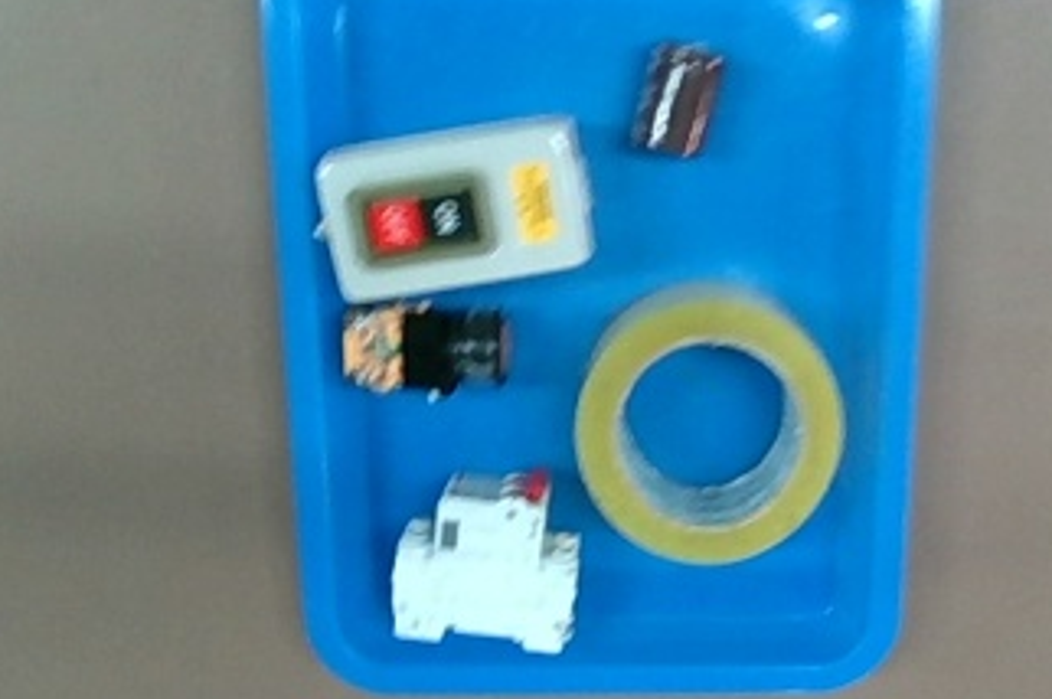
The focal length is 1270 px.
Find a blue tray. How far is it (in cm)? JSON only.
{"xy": [413, 17], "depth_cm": 51.6}
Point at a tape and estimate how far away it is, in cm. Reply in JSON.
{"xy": [704, 524], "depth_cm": 53.6}
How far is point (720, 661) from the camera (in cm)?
57.2
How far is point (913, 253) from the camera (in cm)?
52.2
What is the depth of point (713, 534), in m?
0.532
